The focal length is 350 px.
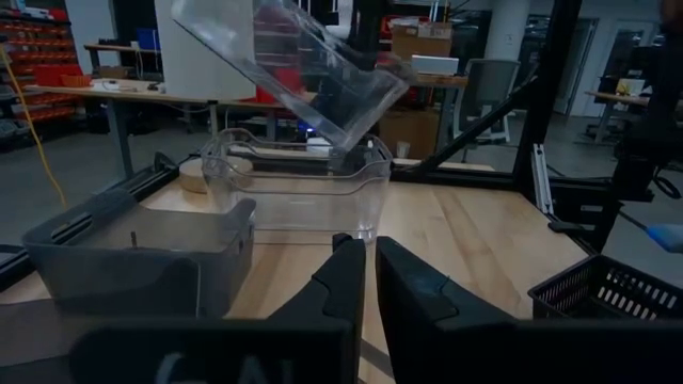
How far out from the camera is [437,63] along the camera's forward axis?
6.661 feet

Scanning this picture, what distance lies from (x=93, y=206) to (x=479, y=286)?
0.486 m

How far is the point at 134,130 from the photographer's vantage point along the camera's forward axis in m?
3.573

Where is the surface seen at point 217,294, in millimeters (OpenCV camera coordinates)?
(-123, 97, 334)

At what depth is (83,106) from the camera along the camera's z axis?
3.576 m

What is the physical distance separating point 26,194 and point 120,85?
1082 millimetres

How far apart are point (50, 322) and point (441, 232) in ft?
1.654

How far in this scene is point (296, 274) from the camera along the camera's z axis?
1.389 ft

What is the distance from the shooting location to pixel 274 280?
0.411 metres

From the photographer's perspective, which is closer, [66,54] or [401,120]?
[401,120]

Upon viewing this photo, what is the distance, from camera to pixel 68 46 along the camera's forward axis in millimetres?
3595

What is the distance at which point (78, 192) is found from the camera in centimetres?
244.8

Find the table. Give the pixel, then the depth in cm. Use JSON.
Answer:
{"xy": [448, 219], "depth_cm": 60.4}

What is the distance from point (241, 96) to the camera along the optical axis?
601 mm

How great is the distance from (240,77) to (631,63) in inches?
211.09

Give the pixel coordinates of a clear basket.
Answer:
(311, 75)

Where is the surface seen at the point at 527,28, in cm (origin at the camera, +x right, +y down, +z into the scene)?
(222.2, -202.2, 414.6)

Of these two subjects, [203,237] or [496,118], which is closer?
[203,237]

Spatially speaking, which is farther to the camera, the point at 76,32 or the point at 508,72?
the point at 76,32
